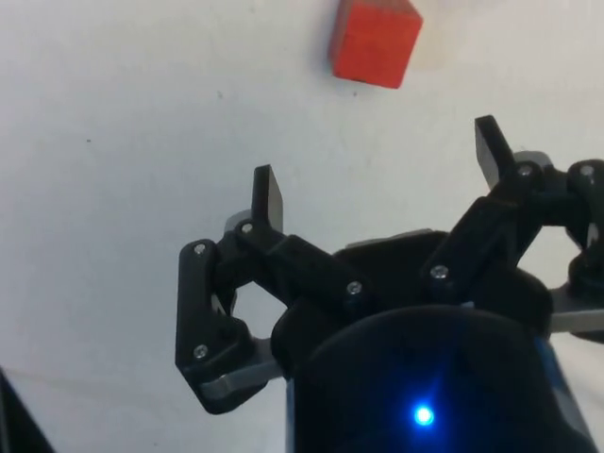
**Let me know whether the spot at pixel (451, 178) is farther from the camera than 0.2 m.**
yes

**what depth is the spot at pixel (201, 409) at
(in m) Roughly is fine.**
0.67

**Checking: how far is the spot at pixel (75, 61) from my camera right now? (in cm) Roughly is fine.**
43

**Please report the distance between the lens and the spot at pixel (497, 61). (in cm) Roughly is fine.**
44

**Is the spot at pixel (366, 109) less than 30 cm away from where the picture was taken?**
no

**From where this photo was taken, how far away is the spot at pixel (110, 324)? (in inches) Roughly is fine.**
23

